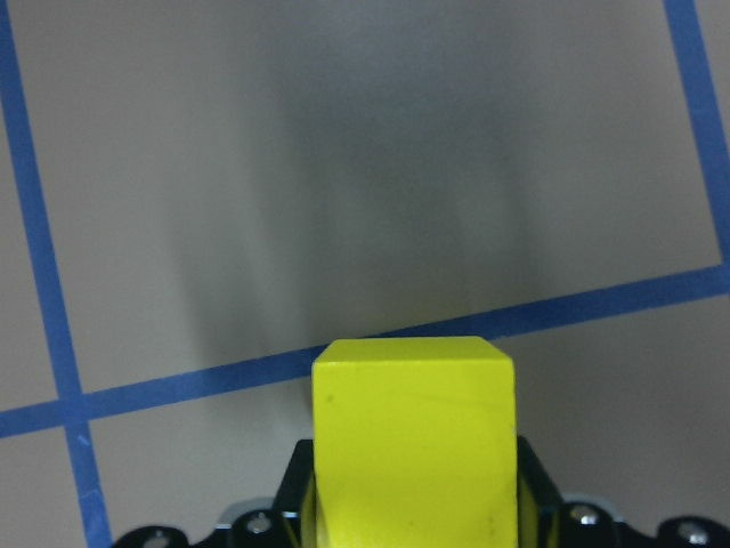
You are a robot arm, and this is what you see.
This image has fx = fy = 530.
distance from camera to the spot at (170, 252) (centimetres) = 19
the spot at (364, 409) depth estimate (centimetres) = 13
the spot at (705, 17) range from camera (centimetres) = 18
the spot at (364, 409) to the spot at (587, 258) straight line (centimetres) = 10
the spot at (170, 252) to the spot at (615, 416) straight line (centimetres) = 17
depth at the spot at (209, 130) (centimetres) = 19
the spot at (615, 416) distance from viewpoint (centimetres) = 18
